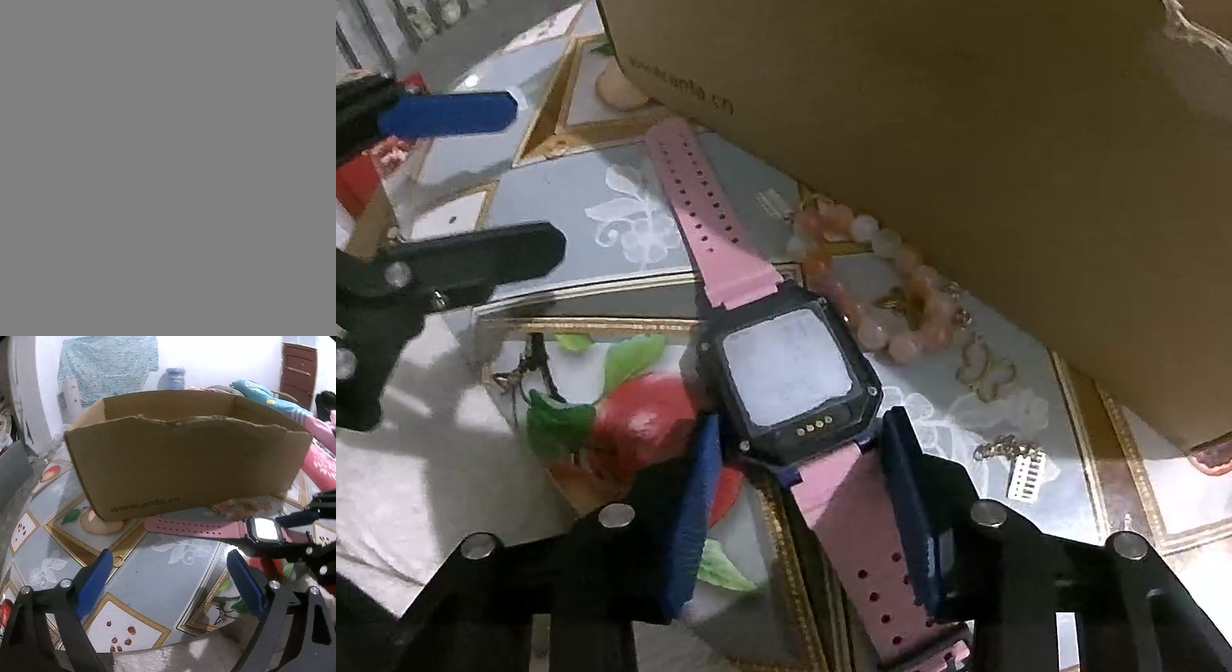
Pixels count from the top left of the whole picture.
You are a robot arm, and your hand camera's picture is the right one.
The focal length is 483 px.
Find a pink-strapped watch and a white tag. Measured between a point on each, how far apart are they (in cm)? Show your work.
Pink-strapped watch: at (786, 375), depth ≈ 10.5 cm
White tag: at (1018, 465), depth ≈ 10.3 cm
Difference in the image plane ≈ 6.0 cm
Depth difference = 10.5 - 10.3 = 0.2 cm
Distance = √(difference in the image plane² + depth difference²) = √(6.0² + 0.2²) = 6.0 cm
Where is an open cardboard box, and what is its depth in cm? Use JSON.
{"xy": [990, 105], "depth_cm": 8.3}
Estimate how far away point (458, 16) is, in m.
1.452
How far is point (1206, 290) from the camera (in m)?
0.072
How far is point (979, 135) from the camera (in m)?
0.090
